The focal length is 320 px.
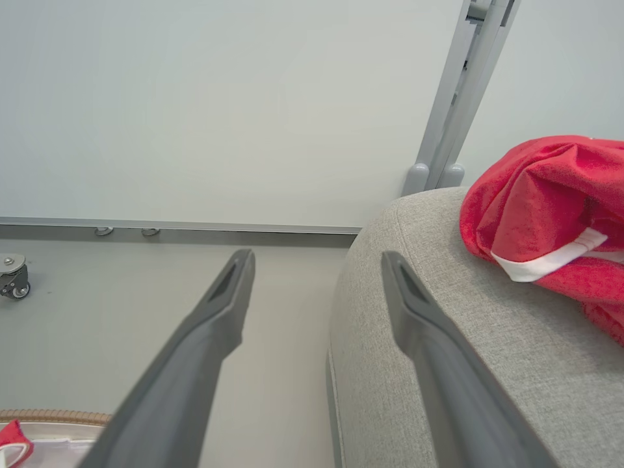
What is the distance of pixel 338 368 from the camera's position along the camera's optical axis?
1.192ft

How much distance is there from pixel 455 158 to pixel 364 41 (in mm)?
271

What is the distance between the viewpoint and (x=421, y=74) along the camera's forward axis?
50.2 cm

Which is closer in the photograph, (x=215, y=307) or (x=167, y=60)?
(x=215, y=307)

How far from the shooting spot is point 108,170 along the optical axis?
57.7 centimetres

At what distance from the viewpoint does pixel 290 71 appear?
0.489 metres

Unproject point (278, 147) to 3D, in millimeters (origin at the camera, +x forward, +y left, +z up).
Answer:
(569, 60, 154)

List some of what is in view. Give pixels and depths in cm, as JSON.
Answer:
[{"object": "light grey metal post", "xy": [463, 84], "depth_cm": 51.8}, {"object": "plain off-white wall", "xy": [182, 97], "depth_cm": 50.3}, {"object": "thin metal strip", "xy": [216, 226], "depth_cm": 67.7}, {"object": "small caster", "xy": [16, 291], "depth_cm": 56.1}]

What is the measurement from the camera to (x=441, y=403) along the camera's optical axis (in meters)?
0.062

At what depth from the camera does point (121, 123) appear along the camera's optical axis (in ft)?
1.713

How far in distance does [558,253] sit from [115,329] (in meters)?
0.631

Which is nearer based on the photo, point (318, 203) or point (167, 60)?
point (167, 60)

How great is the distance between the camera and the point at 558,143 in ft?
0.566

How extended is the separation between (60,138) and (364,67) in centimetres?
53.0

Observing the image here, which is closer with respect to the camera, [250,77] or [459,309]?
[459,309]

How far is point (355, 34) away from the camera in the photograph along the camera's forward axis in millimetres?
461

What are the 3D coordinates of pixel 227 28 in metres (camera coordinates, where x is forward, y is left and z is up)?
(0.445, 0.121, 0.294)

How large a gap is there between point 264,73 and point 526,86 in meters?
0.429
